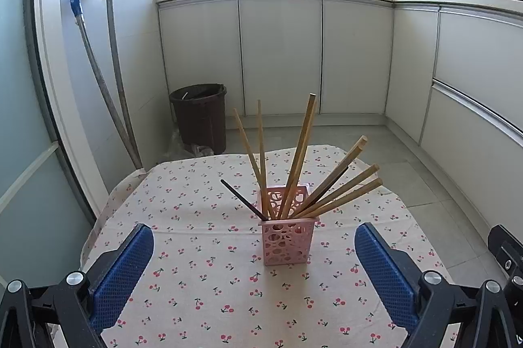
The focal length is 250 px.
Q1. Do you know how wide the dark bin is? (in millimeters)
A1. 218 mm

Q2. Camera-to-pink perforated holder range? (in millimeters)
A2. 314 mm

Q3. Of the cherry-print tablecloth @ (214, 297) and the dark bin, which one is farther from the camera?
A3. The dark bin

